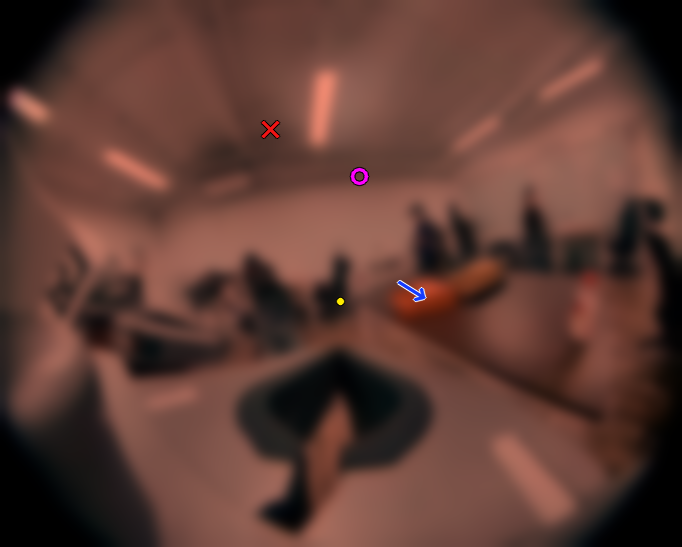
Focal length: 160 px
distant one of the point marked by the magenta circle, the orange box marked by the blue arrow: the point marked by the magenta circle
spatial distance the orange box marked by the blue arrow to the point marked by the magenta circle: 11.7 feet
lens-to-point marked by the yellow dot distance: 10.0 feet
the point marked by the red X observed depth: 6.6 feet
